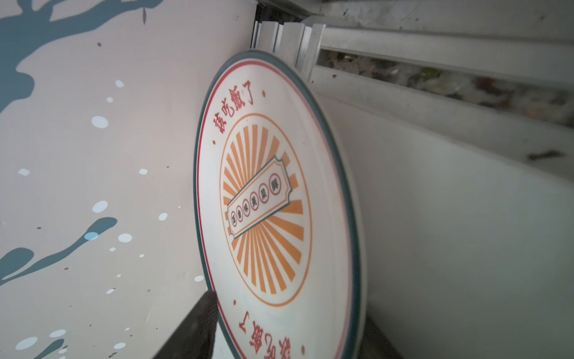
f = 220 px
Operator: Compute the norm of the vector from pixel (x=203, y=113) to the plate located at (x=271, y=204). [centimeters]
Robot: around 9.7 centimeters
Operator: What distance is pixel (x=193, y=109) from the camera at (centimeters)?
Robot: around 17.9 centimeters
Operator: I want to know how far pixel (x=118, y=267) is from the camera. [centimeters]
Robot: around 21.1 centimeters
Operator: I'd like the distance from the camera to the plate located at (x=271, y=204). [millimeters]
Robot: around 125 millimeters
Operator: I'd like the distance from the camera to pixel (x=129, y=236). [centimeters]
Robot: around 20.2 centimeters
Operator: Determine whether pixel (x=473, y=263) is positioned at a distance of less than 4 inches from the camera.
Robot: yes
